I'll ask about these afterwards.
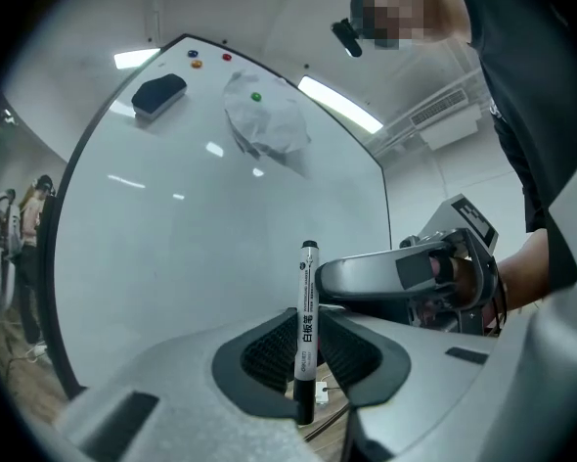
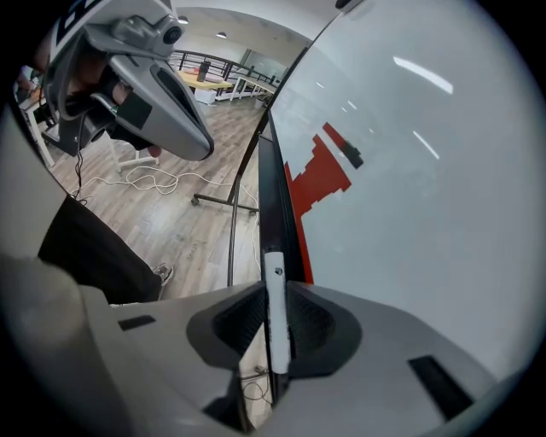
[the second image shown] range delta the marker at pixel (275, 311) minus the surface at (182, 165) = -90.8 cm.
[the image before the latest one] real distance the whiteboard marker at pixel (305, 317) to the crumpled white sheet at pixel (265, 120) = 41.9 cm.
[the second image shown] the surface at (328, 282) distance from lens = 10.2 cm.
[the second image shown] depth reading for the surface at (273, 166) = 23.1 cm.
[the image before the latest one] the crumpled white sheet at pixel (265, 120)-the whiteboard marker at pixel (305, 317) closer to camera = The whiteboard marker.
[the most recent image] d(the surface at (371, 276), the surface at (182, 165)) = 142.6 cm.
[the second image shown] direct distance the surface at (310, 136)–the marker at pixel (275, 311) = 22.8 cm.
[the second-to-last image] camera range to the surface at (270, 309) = 29.0 cm.
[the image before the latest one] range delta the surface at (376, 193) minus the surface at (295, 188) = 34.2 cm.
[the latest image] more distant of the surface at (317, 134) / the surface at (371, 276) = The surface at (317, 134).
